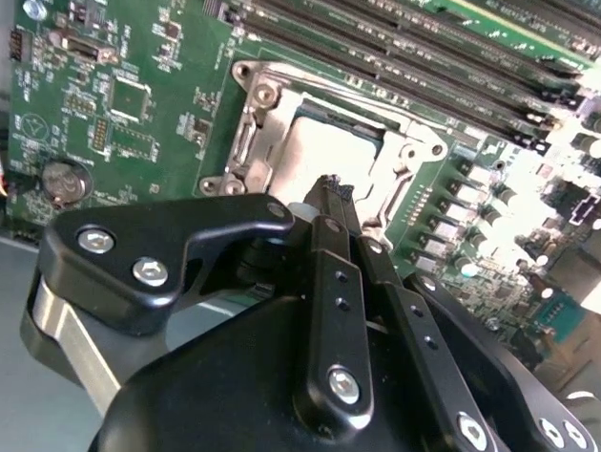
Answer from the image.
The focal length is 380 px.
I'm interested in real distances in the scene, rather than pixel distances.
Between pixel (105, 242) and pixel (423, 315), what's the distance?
It's about 7.4 cm.

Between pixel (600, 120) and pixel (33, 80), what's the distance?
It's about 25.3 cm.

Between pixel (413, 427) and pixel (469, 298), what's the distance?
It's about 16.1 cm.

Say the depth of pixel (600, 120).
Maybe 16.6 cm.

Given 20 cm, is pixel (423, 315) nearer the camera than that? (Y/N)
Y

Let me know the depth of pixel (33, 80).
I'd say 16.6 cm.

